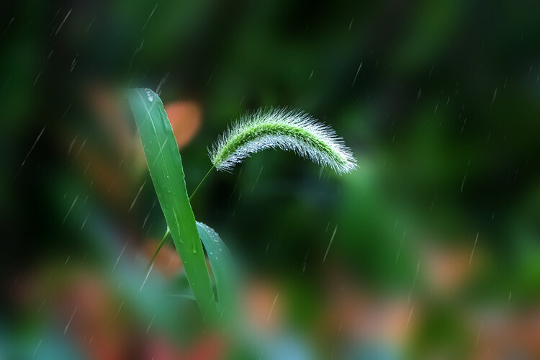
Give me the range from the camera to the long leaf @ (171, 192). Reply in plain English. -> 30.7 cm, roughly.
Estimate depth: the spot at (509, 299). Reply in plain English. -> Depth: 38.9 cm.
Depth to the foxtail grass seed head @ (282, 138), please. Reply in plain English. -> Maybe 32.3 cm.
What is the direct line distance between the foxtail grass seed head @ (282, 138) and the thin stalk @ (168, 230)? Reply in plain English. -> That's roughly 6.2 cm.
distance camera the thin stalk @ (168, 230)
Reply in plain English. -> It's roughly 32.7 cm from the lens.
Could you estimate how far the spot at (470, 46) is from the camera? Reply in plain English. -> Approximately 45.8 cm.
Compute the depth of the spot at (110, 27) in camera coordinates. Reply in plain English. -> Roughly 40.3 cm from the viewpoint.
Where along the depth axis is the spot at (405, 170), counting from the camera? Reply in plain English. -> It's about 43.4 cm away.
